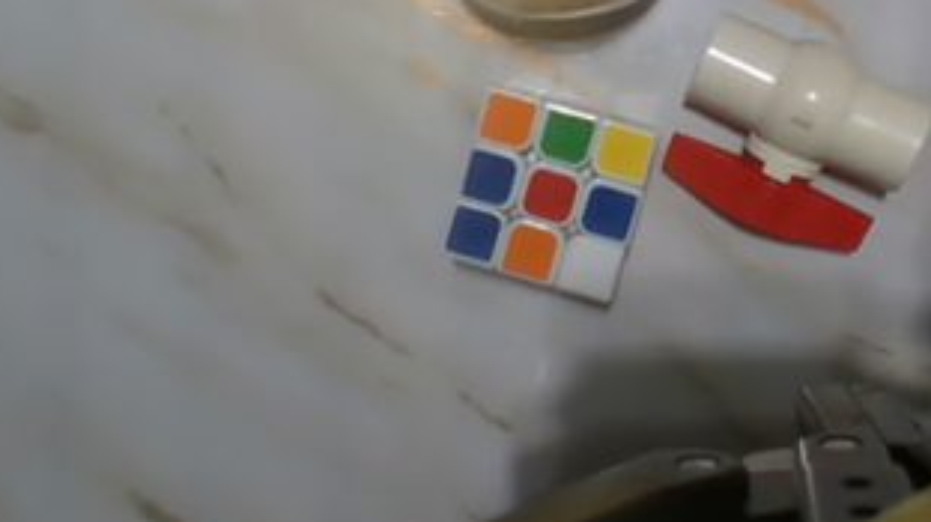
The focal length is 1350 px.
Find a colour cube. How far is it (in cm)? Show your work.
Location: (550, 204)
Edge pixels: (525, 282), (578, 108)
Size in pixels = √((578 - 525)² + (282 - 108)²) = 182 px
Actual size ≈ 5.6 cm
Depth = focal length · actual size / size in pixels = 1350 · 5.6 / 182 = 41.5 cm
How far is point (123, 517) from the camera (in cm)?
46.1
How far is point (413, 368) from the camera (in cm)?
46.3
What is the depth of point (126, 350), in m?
0.46
